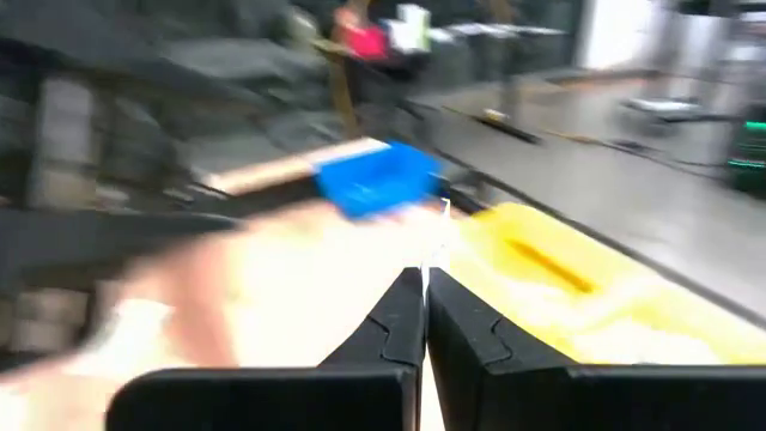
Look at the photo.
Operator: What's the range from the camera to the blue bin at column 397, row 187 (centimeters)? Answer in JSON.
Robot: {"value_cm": 54.1}
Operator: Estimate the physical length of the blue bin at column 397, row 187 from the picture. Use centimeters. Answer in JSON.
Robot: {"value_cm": 17.2}
